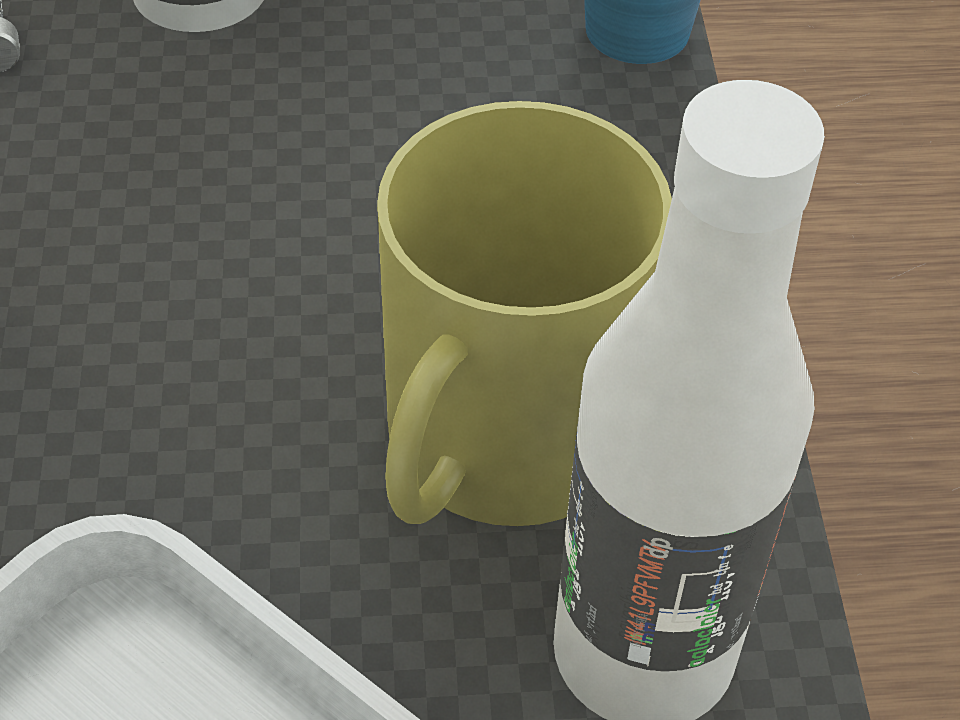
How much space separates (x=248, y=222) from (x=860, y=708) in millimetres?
300

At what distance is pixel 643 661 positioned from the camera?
1.521ft

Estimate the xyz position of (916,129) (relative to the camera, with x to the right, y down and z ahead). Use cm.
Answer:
(51.2, -27.0, 184.7)

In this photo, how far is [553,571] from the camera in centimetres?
53.4

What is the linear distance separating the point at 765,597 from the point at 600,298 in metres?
0.134

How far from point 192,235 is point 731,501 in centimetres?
30.2

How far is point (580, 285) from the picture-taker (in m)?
0.567

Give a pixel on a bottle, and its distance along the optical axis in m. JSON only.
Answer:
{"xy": [692, 422], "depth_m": 0.381}

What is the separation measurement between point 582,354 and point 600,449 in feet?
0.251

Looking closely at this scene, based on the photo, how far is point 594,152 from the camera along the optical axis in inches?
20.28

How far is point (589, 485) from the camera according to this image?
420mm

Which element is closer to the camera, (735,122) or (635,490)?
(735,122)

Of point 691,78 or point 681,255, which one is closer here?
point 681,255

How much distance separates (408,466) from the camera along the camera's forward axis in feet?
1.543

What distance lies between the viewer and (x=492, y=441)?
1.661 ft

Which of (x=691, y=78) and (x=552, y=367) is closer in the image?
(x=552, y=367)

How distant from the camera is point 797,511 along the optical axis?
21.67 inches

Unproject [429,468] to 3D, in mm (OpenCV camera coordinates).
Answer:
(-17, 37, 536)
